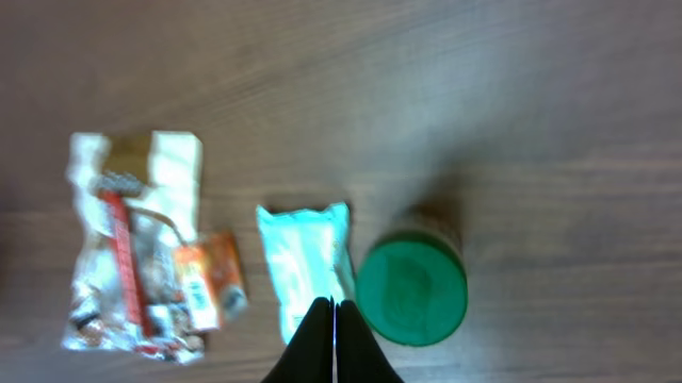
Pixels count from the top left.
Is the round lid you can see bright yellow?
No, the round lid is green.
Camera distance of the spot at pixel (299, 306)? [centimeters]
29.5 cm
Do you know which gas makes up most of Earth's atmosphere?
Nitrogen
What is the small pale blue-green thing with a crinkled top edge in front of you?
A small packet
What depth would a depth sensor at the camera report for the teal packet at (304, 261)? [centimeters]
28.2 cm
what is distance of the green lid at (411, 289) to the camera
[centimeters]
19.5 cm
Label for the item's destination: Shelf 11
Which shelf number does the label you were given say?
Shelf 11
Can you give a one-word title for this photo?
Tabletop
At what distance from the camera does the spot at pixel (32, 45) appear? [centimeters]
36.2 cm
